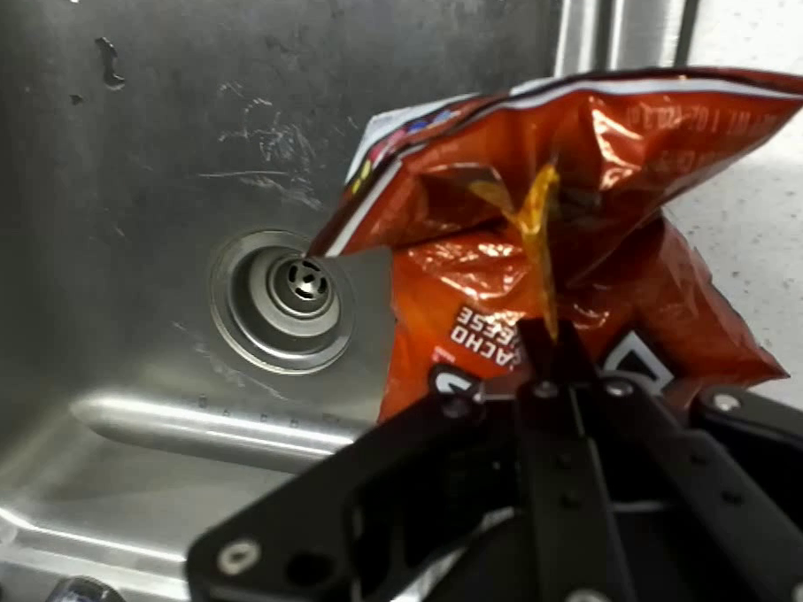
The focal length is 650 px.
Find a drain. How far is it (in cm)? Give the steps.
Location: (278, 291)
Opposite edges: (219, 256), (342, 350)
Apparent span = √((342 - 219)² + (350 - 256)²) = 155 px
Actual span ≈ 11.6 cm
Distance from the camera = focal length · actual span / apparent span = 650 · 11.6 / 155 = 48.6 cm
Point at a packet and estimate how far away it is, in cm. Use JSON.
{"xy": [514, 182], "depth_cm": 14.5}
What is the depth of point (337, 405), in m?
0.498
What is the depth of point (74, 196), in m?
0.474
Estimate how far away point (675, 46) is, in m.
0.251
